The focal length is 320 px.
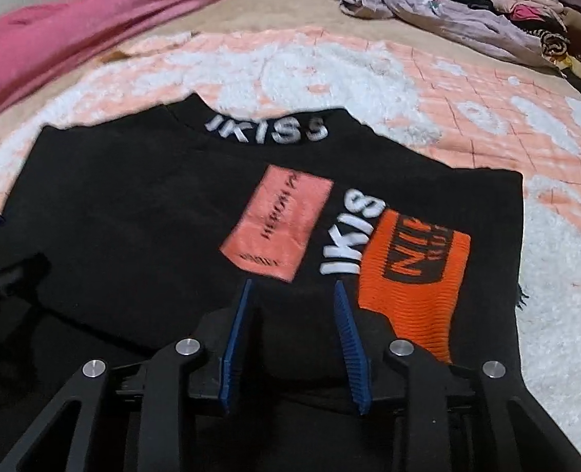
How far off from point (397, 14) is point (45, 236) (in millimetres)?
810

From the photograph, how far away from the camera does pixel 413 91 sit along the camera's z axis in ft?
1.035

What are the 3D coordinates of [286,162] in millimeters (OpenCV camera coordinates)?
(-3, -49, 208)

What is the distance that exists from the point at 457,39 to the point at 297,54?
424 mm

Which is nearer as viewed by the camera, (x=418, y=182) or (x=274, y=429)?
(x=274, y=429)

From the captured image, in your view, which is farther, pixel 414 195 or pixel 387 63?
pixel 387 63

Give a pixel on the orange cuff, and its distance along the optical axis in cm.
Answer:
(415, 283), 13.8 cm

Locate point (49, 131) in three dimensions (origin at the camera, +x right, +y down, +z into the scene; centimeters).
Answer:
(-22.3, -9.0, 21.5)

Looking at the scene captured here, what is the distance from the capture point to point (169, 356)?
74 mm

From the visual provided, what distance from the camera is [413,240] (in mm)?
153

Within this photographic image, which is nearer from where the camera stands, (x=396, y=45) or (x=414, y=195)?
(x=414, y=195)

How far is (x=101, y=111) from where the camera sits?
0.962 ft

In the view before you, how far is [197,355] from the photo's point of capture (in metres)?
0.075

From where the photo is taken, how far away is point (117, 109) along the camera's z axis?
0.292 meters

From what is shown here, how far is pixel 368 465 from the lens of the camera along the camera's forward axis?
10.0 cm

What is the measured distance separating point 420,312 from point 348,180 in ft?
0.330

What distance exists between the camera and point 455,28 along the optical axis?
0.515 m

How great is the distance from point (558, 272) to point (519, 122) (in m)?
0.229
